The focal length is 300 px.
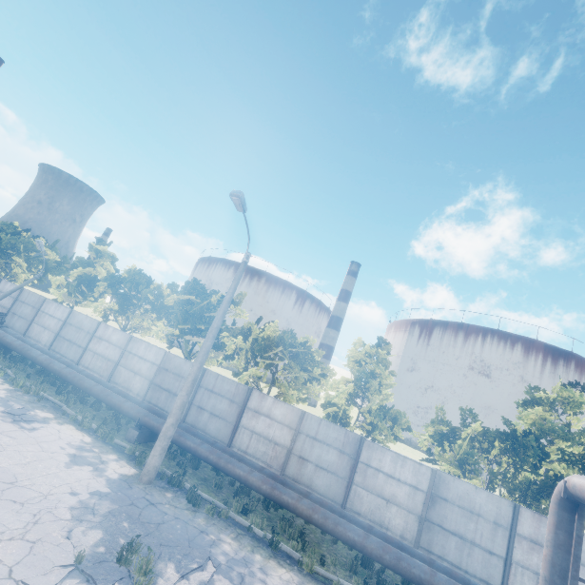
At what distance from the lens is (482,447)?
51.9 ft

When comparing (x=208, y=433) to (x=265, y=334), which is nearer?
(x=208, y=433)

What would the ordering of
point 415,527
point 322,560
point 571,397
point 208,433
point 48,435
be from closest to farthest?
1. point 322,560
2. point 48,435
3. point 415,527
4. point 208,433
5. point 571,397

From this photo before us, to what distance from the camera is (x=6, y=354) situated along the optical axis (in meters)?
18.2

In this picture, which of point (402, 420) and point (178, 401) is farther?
point (402, 420)

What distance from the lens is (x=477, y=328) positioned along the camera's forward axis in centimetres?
7041

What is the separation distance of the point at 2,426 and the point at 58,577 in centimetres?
709

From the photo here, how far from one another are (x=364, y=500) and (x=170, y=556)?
8076 mm

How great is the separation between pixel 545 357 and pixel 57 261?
3398 inches

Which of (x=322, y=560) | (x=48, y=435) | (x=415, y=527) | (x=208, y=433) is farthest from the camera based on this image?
(x=208, y=433)

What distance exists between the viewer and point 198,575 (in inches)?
282

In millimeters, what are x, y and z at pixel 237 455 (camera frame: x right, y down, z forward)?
(-2300, 6798, 12682)

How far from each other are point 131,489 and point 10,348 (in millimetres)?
13196

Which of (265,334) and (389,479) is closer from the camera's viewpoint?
(389,479)

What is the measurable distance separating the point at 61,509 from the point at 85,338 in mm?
14435

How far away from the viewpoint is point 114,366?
18179 millimetres

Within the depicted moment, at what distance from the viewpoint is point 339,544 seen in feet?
37.4

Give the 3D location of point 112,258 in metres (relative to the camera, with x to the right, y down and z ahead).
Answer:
(-18.57, -3.46, 31.44)

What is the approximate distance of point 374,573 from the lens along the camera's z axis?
10.3m

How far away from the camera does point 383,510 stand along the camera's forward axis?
12.2 meters

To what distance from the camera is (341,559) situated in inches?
409

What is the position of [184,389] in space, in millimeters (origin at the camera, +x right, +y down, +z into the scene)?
(-3934, 3543, 11044)

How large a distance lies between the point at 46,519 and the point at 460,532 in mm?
13338
